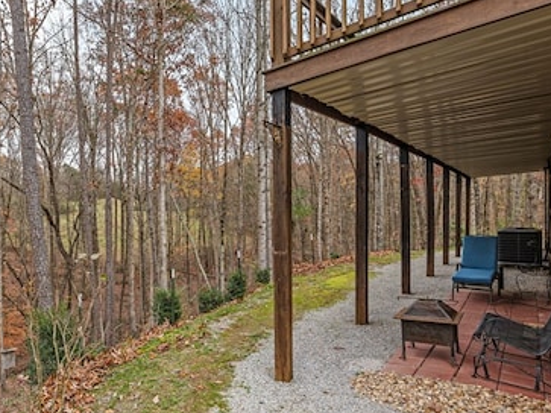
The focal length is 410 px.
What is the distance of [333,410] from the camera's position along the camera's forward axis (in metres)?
3.57

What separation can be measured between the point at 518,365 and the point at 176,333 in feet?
13.9

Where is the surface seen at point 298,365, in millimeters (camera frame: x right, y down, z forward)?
(205, 1771, 4595)

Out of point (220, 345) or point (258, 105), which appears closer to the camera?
point (220, 345)

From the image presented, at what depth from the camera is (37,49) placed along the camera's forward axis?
9.13 metres

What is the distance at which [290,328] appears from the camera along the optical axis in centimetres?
410

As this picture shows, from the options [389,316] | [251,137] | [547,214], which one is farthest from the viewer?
[251,137]

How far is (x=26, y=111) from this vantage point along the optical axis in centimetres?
650

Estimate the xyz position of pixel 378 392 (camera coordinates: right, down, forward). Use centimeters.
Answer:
(90, 172, 396)

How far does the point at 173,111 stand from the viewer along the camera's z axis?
1373cm

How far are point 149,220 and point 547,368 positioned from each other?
10.2 metres

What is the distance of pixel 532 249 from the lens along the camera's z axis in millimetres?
9187

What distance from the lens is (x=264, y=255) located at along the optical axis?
1115cm

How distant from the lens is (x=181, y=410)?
11.5 ft

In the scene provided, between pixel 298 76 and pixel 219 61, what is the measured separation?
1158 centimetres

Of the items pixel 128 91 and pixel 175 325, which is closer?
pixel 175 325

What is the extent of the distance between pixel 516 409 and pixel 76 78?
987 centimetres

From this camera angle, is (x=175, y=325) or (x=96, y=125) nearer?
(x=175, y=325)

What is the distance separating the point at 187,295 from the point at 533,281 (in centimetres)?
1042

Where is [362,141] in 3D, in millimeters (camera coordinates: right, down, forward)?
(1164, -924, 6351)

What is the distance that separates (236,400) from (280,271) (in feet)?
4.19

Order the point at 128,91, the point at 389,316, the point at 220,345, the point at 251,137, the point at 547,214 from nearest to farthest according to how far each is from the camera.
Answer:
the point at 220,345 → the point at 389,316 → the point at 128,91 → the point at 547,214 → the point at 251,137

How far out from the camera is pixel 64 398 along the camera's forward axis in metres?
3.45
